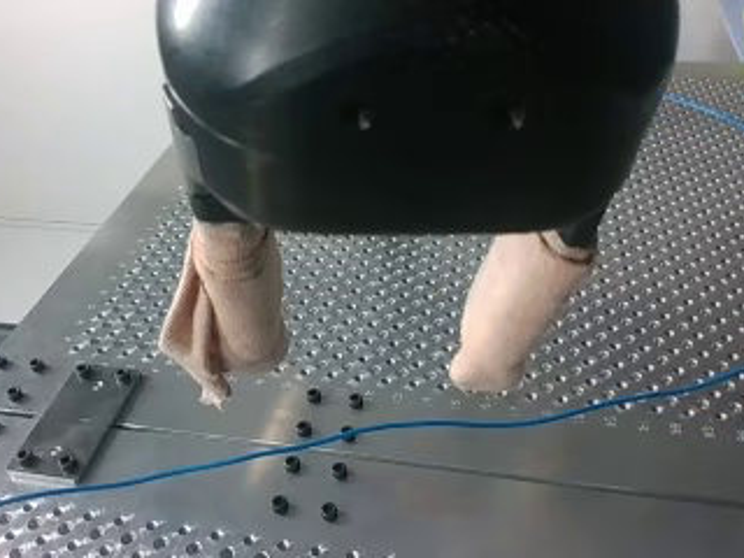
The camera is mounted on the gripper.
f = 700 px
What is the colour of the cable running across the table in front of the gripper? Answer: Blue
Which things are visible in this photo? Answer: A gripper with two wrapped fingers, a perforated metal table, a bolted metal plate, bolts and cables
The item at [75, 419]: how long? (in cm) Answer: 9.8 cm, roughly.
i need the depth for the item at [75, 419]
(in cm) Answer: 48.1 cm from the camera.
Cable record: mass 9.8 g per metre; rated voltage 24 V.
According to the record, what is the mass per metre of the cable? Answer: 9.8 g per metre
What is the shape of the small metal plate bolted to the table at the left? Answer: Rectangular
